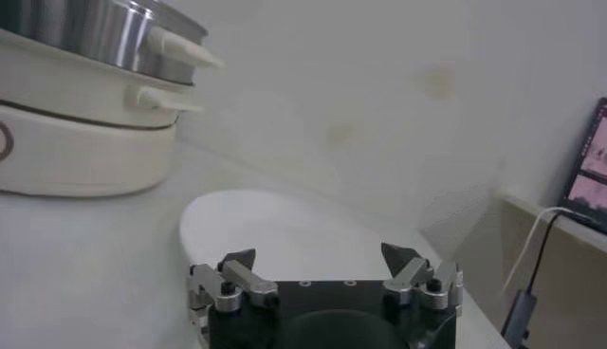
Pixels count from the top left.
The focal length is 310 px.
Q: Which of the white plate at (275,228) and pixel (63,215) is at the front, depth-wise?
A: pixel (63,215)
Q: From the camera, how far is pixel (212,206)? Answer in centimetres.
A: 39.2 centimetres
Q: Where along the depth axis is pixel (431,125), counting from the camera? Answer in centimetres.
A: 68.0 centimetres
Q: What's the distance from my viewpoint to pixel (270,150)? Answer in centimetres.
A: 70.4 centimetres
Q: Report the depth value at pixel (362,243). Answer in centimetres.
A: 48.1 centimetres
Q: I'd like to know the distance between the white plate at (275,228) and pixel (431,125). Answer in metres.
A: 0.438 metres
